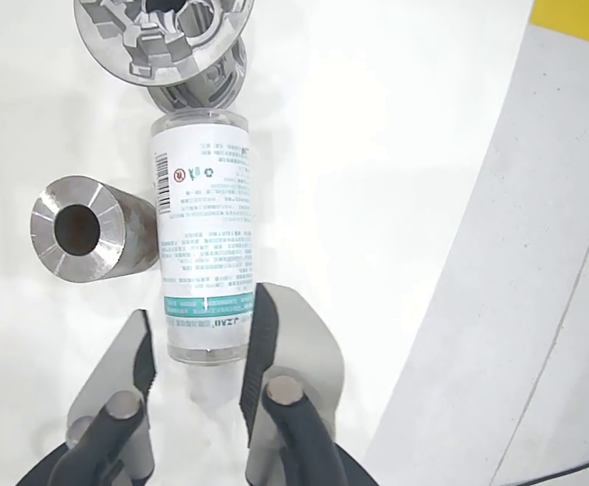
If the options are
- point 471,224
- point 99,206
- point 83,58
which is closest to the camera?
point 99,206

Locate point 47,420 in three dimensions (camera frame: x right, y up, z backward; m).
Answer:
(-0.136, -0.099, -0.167)

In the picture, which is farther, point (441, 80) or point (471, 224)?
point (471, 224)

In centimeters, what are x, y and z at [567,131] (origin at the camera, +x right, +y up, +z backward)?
(48.6, 19.6, -74.4)

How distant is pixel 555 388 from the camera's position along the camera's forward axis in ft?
2.399

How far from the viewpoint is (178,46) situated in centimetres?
10.9

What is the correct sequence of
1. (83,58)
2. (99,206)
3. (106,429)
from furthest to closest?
1. (83,58)
2. (99,206)
3. (106,429)

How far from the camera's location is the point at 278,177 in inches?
6.65

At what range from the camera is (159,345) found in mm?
170

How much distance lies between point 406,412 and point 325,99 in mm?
701

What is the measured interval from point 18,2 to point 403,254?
220 mm

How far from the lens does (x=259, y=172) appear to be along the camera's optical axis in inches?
6.64

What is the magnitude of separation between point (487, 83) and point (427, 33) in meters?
0.033

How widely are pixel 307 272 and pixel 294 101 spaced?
76mm

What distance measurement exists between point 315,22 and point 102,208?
0.122 metres

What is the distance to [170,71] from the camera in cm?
11.4

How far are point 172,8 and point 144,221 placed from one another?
75 millimetres

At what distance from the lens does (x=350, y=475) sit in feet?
0.246

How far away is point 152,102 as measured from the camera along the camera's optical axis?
16.5 centimetres

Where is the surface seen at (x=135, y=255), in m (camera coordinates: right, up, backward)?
(-0.061, -0.005, -0.133)

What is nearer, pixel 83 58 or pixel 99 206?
pixel 99 206

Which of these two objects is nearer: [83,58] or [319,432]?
[319,432]

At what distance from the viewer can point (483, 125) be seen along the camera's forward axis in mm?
174
